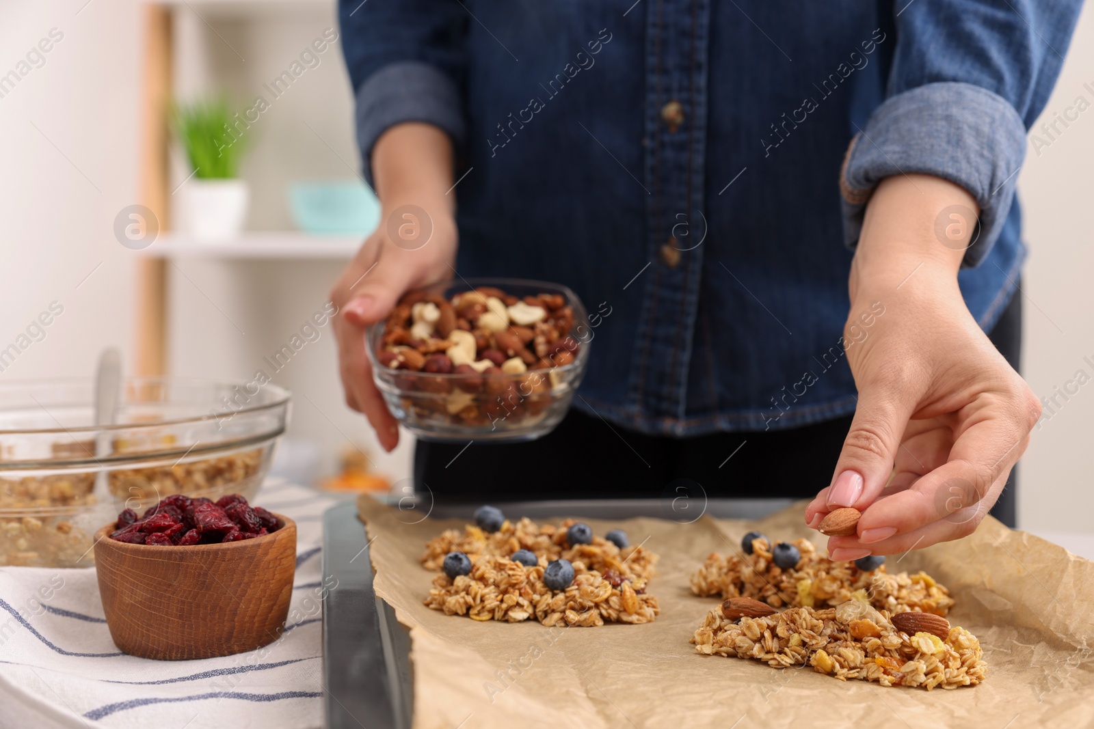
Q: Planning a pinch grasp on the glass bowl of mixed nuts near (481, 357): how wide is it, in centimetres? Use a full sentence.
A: The glass bowl of mixed nuts near (481, 357) is roughly 13.2 centimetres across.
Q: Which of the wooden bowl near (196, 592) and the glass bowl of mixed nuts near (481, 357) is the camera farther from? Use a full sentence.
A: Checking the wooden bowl near (196, 592) against the glass bowl of mixed nuts near (481, 357), the farther from the camera turns out to be the glass bowl of mixed nuts.
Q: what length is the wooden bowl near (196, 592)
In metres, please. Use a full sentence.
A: End to end, the wooden bowl near (196, 592) spans about 0.090 metres.
